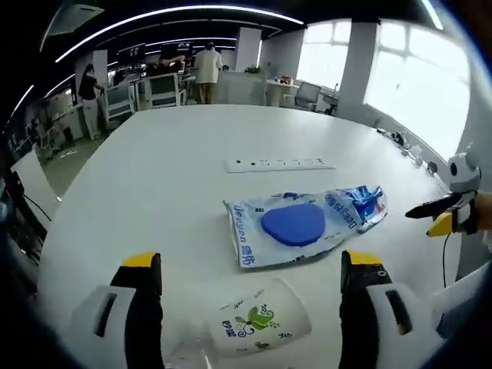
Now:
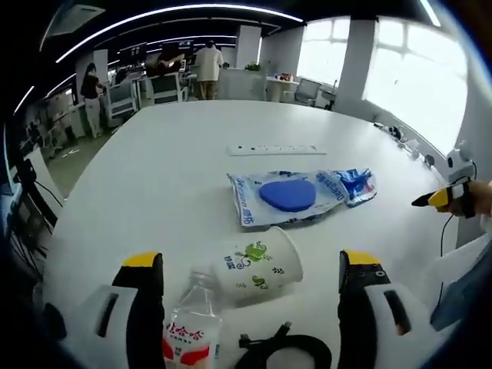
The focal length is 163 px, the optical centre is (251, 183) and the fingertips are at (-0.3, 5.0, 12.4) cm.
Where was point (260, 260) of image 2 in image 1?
[266, 328]
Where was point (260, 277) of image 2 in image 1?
[264, 343]
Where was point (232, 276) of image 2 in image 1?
[232, 343]
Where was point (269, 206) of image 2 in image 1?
[272, 240]
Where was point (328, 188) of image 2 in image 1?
[339, 214]
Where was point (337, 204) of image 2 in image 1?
[348, 234]
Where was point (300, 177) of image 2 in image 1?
[307, 200]
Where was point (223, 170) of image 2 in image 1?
[219, 192]
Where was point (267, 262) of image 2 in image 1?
[273, 329]
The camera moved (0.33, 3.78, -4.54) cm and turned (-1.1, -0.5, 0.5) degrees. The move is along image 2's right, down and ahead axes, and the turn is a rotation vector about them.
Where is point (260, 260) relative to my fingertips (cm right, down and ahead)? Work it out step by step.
In image 1: (266, 328)
Lens distortion: too large to triangulate
Estimated depth ≈ 14.2 cm
Right of the camera ≈ 0.9 cm
Down from the camera ≈ 7.3 cm
Offset = (right, down, depth) − fingertips = (0.9, 7.3, 14.2) − (-0.3, 5.0, 12.4) = (1.2, 2.3, 1.8) cm
If I closed now, would that point be between the fingertips? no
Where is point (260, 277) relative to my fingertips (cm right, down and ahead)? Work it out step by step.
In image 1: (264, 343)
Lens distortion: too large to triangulate
Estimated depth ≈ 13.5 cm
Right of the camera ≈ 0.8 cm
Down from the camera ≈ 9.0 cm
Offset = (right, down, depth) − fingertips = (0.8, 9.0, 13.5) − (-0.3, 5.0, 12.4) = (1.1, 4.0, 1.1) cm
If I closed now, would that point be between the fingertips? no
